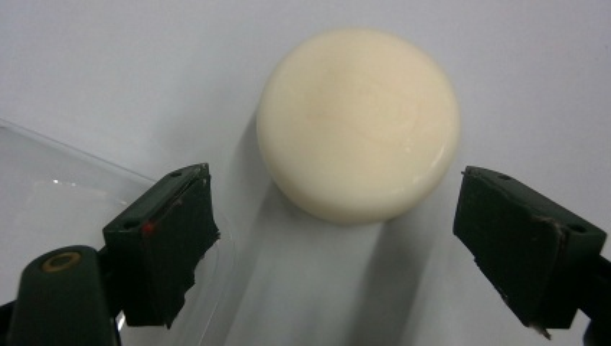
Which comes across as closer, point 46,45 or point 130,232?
point 130,232

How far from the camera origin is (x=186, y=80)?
143 millimetres

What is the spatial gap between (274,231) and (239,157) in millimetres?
34

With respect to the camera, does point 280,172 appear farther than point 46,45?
No

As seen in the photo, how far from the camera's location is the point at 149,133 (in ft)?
0.450

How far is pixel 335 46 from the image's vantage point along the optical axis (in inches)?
4.02

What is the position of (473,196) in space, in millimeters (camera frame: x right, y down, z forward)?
(46, 6, 85)

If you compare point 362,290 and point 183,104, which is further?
point 183,104

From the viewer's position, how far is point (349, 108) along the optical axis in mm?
95

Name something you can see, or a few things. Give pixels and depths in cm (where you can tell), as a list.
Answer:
- clear plastic lid [65,188]
- round cream-white soap bar [358,123]: 9.4 cm

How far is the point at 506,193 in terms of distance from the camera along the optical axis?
0.075 metres

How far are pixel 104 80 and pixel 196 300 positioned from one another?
0.356 ft

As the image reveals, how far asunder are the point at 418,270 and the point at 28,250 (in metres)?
0.157

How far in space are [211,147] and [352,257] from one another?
2.93 inches

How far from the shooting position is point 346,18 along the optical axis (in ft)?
0.484

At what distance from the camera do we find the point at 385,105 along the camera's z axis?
95 mm

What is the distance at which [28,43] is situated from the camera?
0.495 ft

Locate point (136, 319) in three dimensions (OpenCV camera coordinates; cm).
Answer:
(-3.6, 3.1, 6.6)
